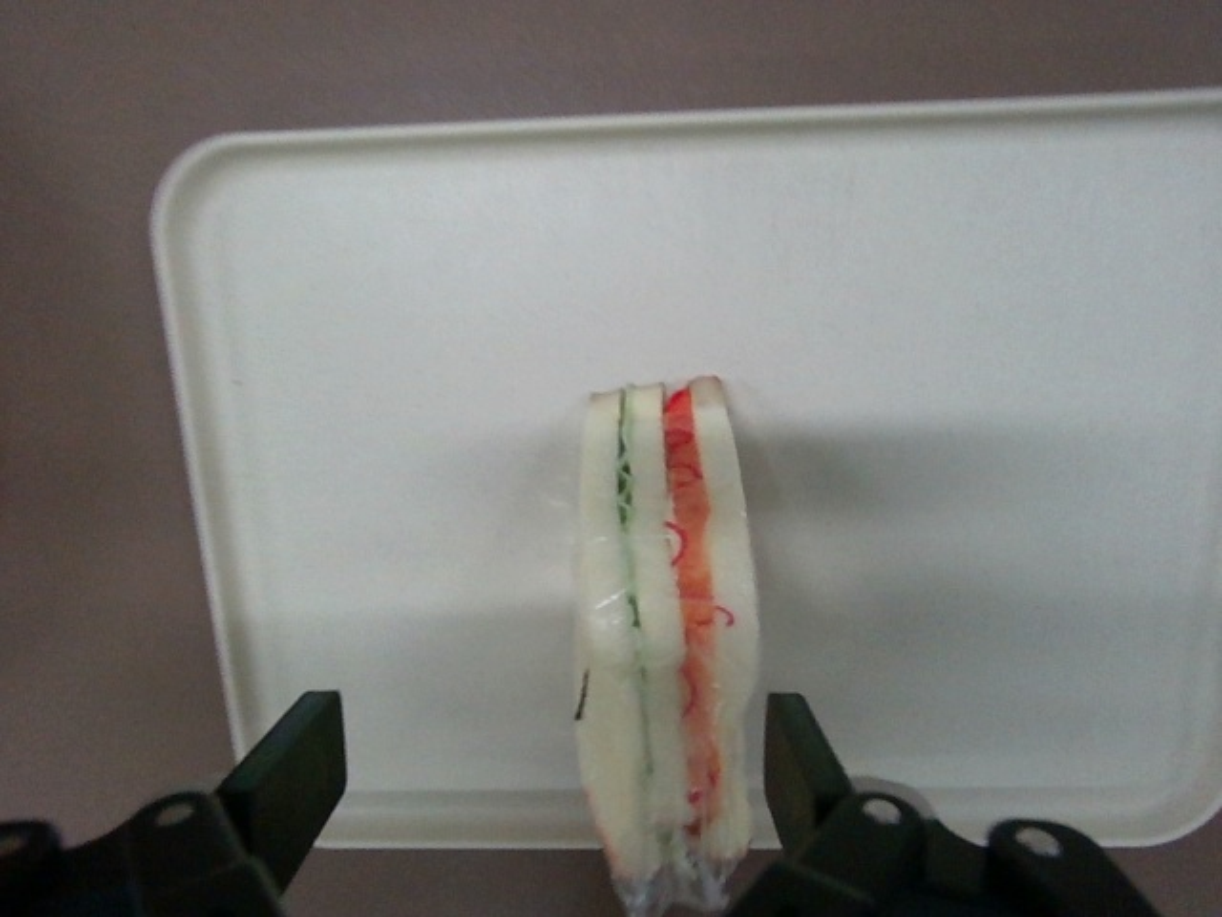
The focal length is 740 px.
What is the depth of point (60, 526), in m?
0.283
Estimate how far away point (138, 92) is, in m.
0.248
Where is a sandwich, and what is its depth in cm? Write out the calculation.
Position in the image: (659, 633)
Edges: (577, 647), (758, 647)
Size in pixels = 758 − 577 = 181 px
Physical size ≈ 5.1 cm
Distance from the camera = focal length × physical size ÷ size in pixels = 740 × 5.1 ÷ 181 = 20.9 cm
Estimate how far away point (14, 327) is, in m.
0.267
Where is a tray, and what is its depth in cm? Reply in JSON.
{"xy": [382, 383], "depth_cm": 26.2}
